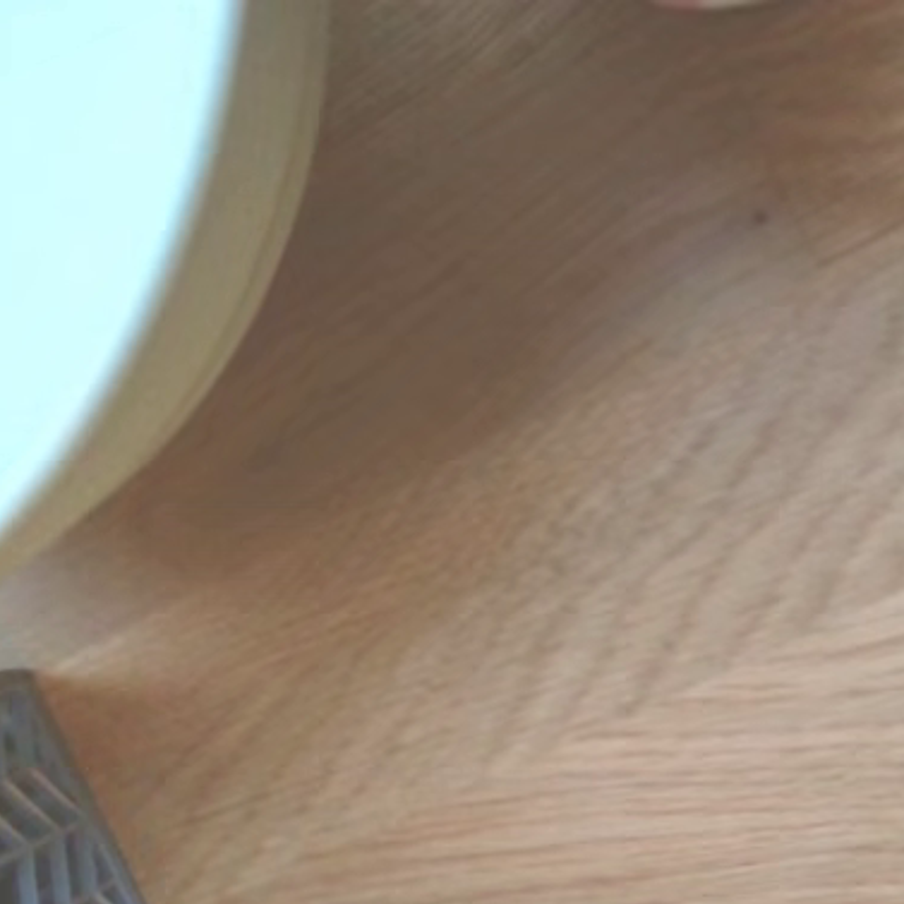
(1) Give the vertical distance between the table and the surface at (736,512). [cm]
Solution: 0.0 cm.
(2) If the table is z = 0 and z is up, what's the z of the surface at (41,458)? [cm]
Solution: 9.2 cm.
